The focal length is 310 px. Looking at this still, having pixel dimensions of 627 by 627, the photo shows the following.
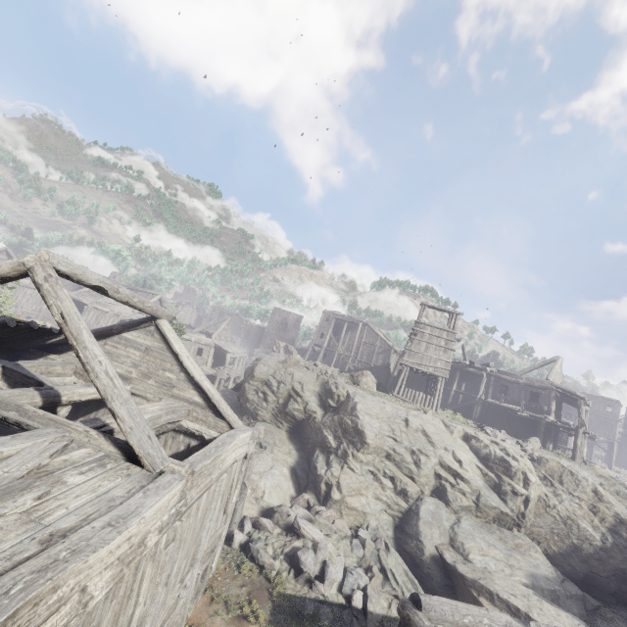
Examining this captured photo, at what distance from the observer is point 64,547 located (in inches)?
138

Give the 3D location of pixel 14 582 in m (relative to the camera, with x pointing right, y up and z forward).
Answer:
(-2.79, -2.51, 2.92)

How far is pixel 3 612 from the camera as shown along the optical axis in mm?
2633

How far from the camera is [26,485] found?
4.20m

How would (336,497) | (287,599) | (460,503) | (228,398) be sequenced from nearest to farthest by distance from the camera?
(287,599), (336,497), (460,503), (228,398)

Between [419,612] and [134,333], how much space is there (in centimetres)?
1166

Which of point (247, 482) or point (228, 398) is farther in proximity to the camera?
point (228, 398)

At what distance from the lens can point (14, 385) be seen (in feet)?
27.6

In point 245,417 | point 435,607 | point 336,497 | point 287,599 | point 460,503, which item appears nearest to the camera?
point 435,607

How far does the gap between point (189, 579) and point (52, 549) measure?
5.92 meters

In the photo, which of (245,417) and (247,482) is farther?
(245,417)

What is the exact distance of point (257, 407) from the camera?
20078mm

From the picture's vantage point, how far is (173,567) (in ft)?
20.9

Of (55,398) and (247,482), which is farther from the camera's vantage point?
(247,482)

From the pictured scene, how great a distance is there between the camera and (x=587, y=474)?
19922mm

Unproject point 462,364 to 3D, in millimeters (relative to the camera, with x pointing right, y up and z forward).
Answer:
(14446, -4973, 30312)

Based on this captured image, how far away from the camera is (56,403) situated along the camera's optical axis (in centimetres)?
790

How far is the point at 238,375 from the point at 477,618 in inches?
1419

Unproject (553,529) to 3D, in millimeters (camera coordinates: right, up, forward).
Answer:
(12858, -11596, 16828)

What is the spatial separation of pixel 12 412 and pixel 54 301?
2.40 meters

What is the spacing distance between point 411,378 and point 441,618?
94.2 feet

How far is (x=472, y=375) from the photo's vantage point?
3128 cm

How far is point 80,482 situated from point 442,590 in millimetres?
14527
